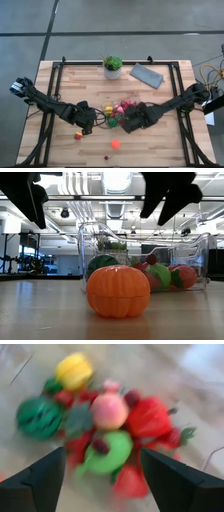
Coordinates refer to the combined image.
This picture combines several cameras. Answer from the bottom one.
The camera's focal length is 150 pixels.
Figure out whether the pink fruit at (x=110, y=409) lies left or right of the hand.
Right.

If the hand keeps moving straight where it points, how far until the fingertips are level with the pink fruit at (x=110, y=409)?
0.109 m.

